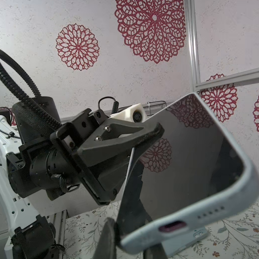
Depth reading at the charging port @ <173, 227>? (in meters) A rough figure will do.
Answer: 0.07 meters
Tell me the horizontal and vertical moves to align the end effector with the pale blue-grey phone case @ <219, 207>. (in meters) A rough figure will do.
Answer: right: 0.03 meters / up: 0.04 meters
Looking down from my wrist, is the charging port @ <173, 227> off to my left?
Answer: nope
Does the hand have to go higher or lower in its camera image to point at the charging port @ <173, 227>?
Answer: up
